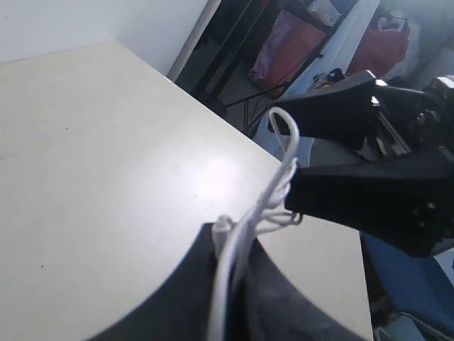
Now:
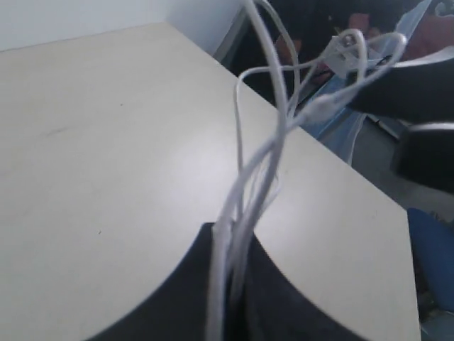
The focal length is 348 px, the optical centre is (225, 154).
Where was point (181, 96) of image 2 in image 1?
[132, 116]
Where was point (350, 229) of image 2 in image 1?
[304, 239]
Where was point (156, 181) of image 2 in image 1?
[105, 203]
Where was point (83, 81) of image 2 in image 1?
[25, 103]
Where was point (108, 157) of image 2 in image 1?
[53, 181]
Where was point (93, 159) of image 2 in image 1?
[36, 184]
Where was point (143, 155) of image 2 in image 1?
[92, 177]
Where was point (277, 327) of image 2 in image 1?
on the gripper
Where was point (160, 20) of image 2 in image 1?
[110, 40]
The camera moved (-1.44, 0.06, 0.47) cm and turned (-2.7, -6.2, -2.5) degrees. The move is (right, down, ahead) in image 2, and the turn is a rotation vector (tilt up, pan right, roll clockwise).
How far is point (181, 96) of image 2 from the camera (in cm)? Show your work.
Match in image 1: (132, 116)
Lens distortion: small
With the camera's turn undone = (132, 116) rotated by (2.7, 6.2, 2.5) degrees = (173, 97)
Shift in x = 173 - 181 = -8 px, too small to triangulate
Estimated depth ≈ 62.1 cm
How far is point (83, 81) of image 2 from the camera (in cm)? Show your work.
Match in image 1: (25, 103)
Lens distortion: small
With the camera's turn undone = (25, 103) rotated by (2.7, 6.2, 2.5) degrees = (74, 82)
Shift in x = 74 - 83 = -9 px, too small to triangulate
Estimated depth ≈ 51.1 cm
